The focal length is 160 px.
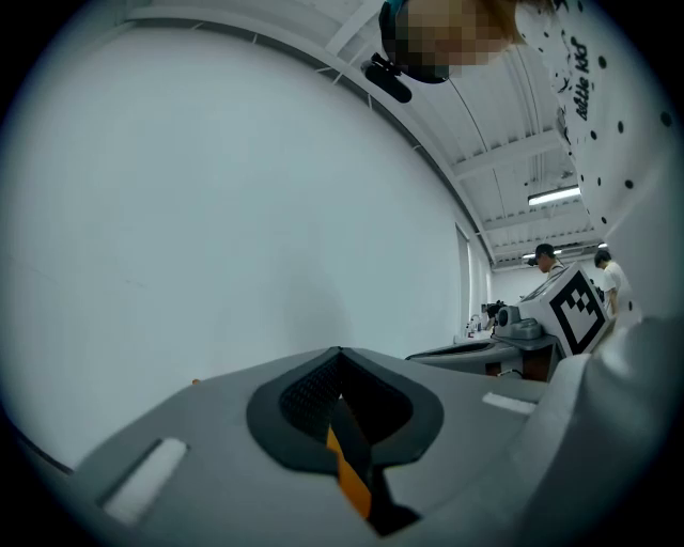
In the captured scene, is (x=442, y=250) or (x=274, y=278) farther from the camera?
(x=442, y=250)

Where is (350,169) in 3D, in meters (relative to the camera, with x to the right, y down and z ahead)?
(0.046, -0.529, 0.752)

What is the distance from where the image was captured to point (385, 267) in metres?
0.80

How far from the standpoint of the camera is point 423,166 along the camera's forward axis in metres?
1.45

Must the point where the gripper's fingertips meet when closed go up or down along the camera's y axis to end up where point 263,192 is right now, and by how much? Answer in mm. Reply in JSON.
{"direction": "up", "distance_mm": 321}

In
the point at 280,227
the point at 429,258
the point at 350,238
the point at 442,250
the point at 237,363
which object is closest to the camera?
the point at 237,363

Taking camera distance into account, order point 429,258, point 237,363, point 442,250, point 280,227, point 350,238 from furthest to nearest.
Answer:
point 442,250, point 429,258, point 350,238, point 280,227, point 237,363

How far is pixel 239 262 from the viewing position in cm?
42.7

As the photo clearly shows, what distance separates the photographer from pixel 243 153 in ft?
1.47

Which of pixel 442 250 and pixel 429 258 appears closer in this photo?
pixel 429 258

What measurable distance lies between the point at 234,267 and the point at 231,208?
0.18 metres

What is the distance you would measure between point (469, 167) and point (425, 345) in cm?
202.1

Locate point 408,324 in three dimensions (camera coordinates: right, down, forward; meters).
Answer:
(0.391, 0.307, 0.870)

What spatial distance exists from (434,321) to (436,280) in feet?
1.04

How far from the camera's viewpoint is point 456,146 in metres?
1.31

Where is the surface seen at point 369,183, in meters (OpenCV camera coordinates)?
(0.156, -0.491, 0.824)

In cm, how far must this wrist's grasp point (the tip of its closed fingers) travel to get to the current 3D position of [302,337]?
45.5

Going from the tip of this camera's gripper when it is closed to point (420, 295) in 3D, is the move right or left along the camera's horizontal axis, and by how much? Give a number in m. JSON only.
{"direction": "right", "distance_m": 0.509}

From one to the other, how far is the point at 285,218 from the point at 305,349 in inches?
17.89

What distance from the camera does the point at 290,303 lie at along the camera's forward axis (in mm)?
502

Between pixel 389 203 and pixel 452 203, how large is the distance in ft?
5.50

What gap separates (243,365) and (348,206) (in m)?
0.73

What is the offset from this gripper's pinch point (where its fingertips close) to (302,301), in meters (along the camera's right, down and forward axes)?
(-0.136, 0.049, 0.419)

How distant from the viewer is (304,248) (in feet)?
1.82

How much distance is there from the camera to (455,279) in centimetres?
148.3

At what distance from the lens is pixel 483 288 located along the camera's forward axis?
2940mm

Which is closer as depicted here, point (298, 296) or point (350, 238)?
point (298, 296)
